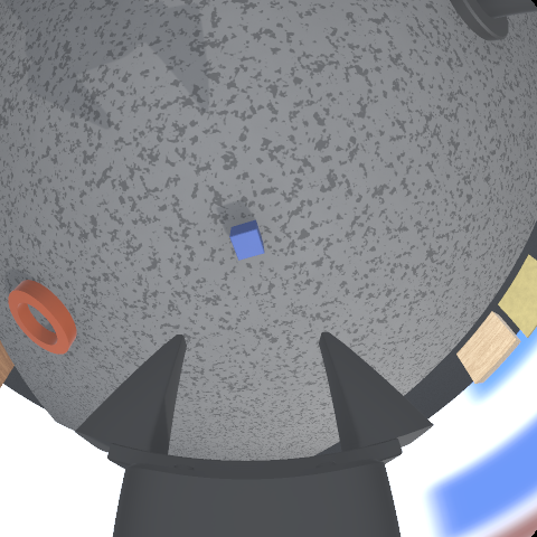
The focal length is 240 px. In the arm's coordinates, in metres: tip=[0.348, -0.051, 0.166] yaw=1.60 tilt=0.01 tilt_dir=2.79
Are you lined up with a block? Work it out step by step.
Block: at (246, 239)
Where the gripper would land: (250, 249)
Offset right in the picture: about -0.003 m
Offset up in the picture: about 0.008 m
Picture right, in the arm's axes = (cos(yaw), sin(yaw)) = (cos(1.60), sin(1.60)) = (-0.029, 1.000)
Picture up, in the arm's axes = (-sin(yaw), cos(yaw)) = (-1.000, -0.029)
Move = offset right * picture right + offset up * picture up = -0.003 * (-0.029, 1.000) + 0.008 * (-1.000, -0.029) = (-0.008, -0.003) m
New position = tip + move = (0.348, -0.051) + (-0.008, -0.003) = (0.340, -0.054) m
Distance to move = sqrt((-0.008)^2 + (-0.003)^2) = 0.009 m
Lined up (within 0.02 m)? 0.009 < 0.02, so yes
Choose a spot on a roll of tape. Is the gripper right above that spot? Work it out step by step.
Roll of tape: at (49, 310)
Where the gripper would land: (250, 249)
Offset right in the picture: about -0.242 m
Offset up in the picture: about -0.068 m
Picture right, in the arm's axes = (cos(yaw), sin(yaw)) = (cos(1.60), sin(1.60)) = (-0.029, 1.000)
Picture up, in the arm's axes = (-sin(yaw), cos(yaw)) = (-1.000, -0.029)
Move = offset right * picture right + offset up * picture up = -0.242 * (-0.029, 1.000) + (-0.068) * (-1.000, -0.029) = (0.075, -0.240) m
New position = tip + move = (0.348, -0.051) + (0.075, -0.240) = (0.423, -0.291) m
Distance to move = sqrt(0.075^2 + (-0.240)^2) = 0.251 m
Lined up (within 0.02 m)? 0.251 >= 0.02, so no
